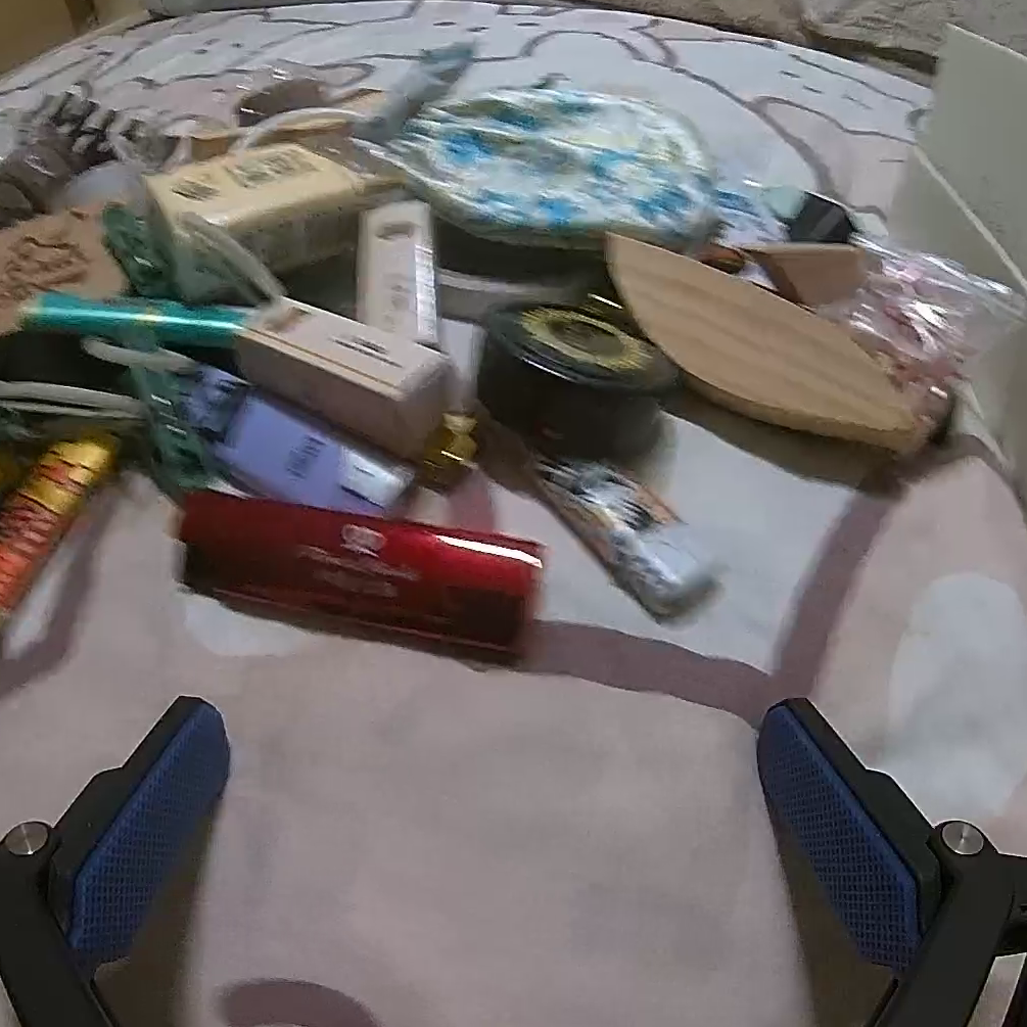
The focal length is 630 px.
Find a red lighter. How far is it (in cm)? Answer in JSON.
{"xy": [458, 587], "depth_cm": 12.0}
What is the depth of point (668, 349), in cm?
15.4
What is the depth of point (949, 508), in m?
0.139
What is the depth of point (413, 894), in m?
0.093
